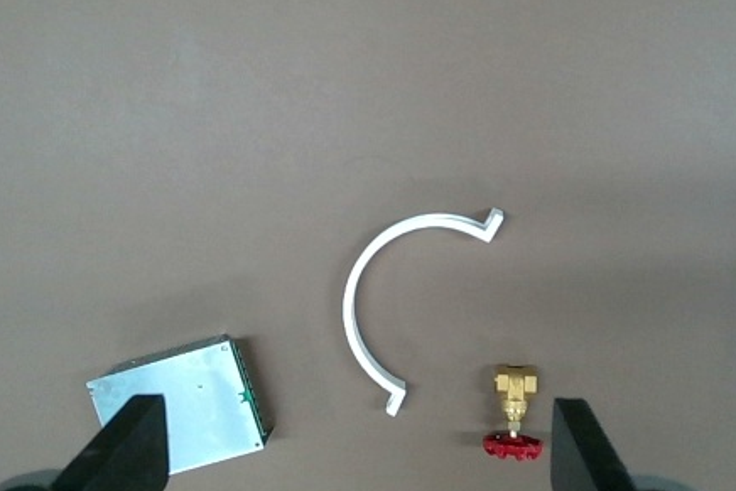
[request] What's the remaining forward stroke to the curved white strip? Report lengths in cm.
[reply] 38.7
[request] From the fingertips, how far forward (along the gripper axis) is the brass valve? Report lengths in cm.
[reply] 38.3
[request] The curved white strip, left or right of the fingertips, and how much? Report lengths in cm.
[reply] right 7.9
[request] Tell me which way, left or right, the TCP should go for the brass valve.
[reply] right
